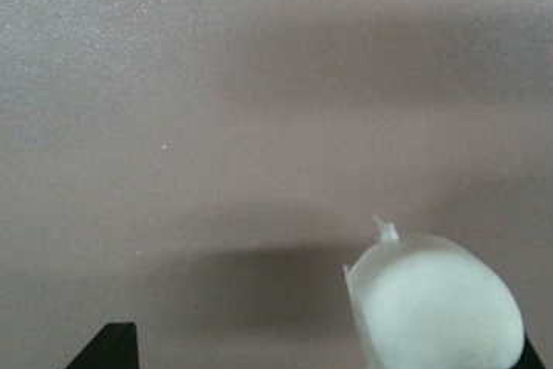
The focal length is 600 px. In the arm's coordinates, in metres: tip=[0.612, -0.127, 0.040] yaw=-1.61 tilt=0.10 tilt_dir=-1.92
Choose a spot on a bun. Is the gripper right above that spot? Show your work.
Bun: pixel (440, 322)
Where the gripper would land: (310, 298)
Gap right in the picture ≈ 0.028 m
Gap up in the picture ≈ 0.024 m, ignoring height (the point only appears below the landing spot because of the viewpoint)
Picture right, in the arm's axes = (cos(yaw), sin(yaw)) = (cos(-1.61), sin(-1.61)) = (-0.039, -0.999)
Picture up, in the arm's axes = (-sin(yaw), cos(yaw)) = (0.999, -0.039)
Move = gap right × picture right + gap up × picture up = 0.028 × (-0.039, -0.999) + 0.024 × (0.999, -0.039) = (0.023, -0.029) m
Goal = tip + move = (0.612, -0.127) + (0.023, -0.029) = (0.635, -0.156) m
Length of the move = √(0.023² + (-0.029)²) = 0.037 m
Lined up (within 0.02 m)? 0.037 ≥ 0.02, so no
